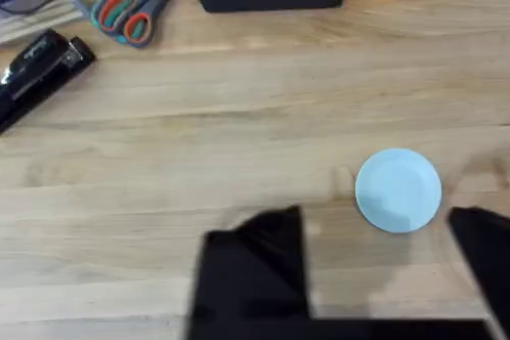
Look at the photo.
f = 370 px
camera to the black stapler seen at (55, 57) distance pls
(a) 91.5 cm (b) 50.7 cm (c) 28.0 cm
b
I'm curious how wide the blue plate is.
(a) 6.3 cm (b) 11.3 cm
b
